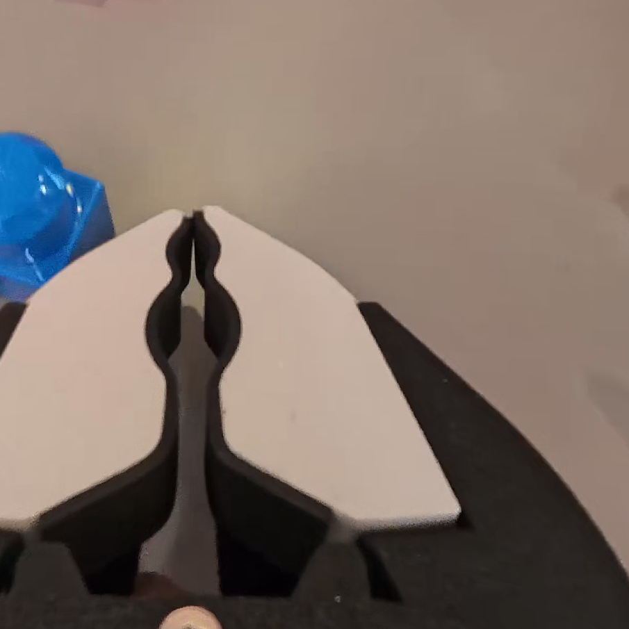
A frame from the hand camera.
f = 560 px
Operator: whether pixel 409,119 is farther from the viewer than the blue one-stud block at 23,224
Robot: yes
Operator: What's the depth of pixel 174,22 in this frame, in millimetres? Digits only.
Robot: 188
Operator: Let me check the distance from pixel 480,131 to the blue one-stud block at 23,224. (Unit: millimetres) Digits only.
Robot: 163
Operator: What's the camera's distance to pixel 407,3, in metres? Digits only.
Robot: 0.214
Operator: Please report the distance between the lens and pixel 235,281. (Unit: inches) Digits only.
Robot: 3.9
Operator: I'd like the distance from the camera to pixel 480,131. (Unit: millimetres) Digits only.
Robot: 209
